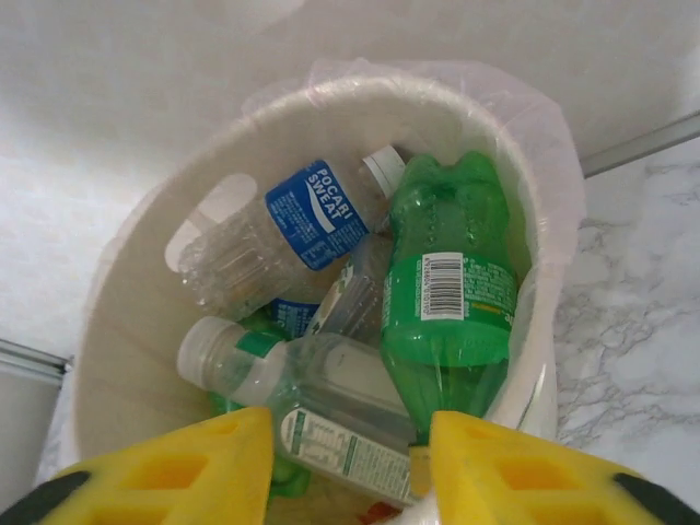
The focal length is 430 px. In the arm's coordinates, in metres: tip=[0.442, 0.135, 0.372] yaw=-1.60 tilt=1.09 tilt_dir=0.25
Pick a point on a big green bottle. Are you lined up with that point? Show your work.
Big green bottle: at (448, 296)
Going straight down, the gripper lands at: (551, 523)
Offset right in the picture ≈ 0.009 m (as if seen from straight overhead; perspective puts the point's pixel left of the landing spot)
Offset up in the picture ≈ 0.065 m
Picture right, in the arm's axes = (cos(yaw), sin(yaw)) = (cos(-1.60), sin(-1.60)) = (-0.029, -1.000)
Picture up, in the arm's axes = (-sin(yaw), cos(yaw)) = (1.000, -0.029)
Move = offset right × picture right + offset up × picture up = 0.009 × (-0.029, -1.000) + 0.065 × (1.000, -0.029) = (0.065, -0.011) m
Target = tip + move = (0.442, 0.135) + (0.065, -0.011) = (0.507, 0.124) m
Length of the move = √(0.065² + (-0.011)²) = 0.066 m
Lined up (within 0.02 m)? 0.066 ≥ 0.02, so no
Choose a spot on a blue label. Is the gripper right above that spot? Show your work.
Blue label: at (312, 219)
Going straight down, the gripper lands at: (551, 523)
Offset right in the picture ≈ -0.071 m
Offset up in the picture ≈ 0.149 m
Picture right, in the arm's axes = (cos(yaw), sin(yaw)) = (cos(-1.60), sin(-1.60)) = (-0.029, -1.000)
Picture up, in the arm's axes = (-sin(yaw), cos(yaw)) = (1.000, -0.029)
Move = offset right × picture right + offset up × picture up = -0.071 × (-0.029, -1.000) + 0.149 × (1.000, -0.029) = (0.151, 0.067) m
Target = tip + move = (0.442, 0.135) + (0.151, 0.067) = (0.593, 0.202) m
Length of the move = √(0.151² + 0.067²) = 0.165 m
Lined up (within 0.02 m)? 0.165 ≥ 0.02, so no
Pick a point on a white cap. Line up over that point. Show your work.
White cap: at (275, 377)
Going straight down, the gripper lands at: (551, 523)
Offset right in the picture ≈ -0.095 m
Offset up in the picture ≈ 0.056 m
Picture right, in the arm's axes = (cos(yaw), sin(yaw)) = (cos(-1.60), sin(-1.60)) = (-0.029, -1.000)
Picture up, in the arm's axes = (-sin(yaw), cos(yaw)) = (1.000, -0.029)
Move = offset right × picture right + offset up × picture up = -0.095 × (-0.029, -1.000) + 0.056 × (1.000, -0.029) = (0.059, 0.093) m
Target = tip + move = (0.442, 0.135) + (0.059, 0.093) = (0.501, 0.228) m
Length of the move = √(0.059² + 0.093²) = 0.110 m
Lined up before moving (within 0.02 m)? 0.110 ≥ 0.02, so no
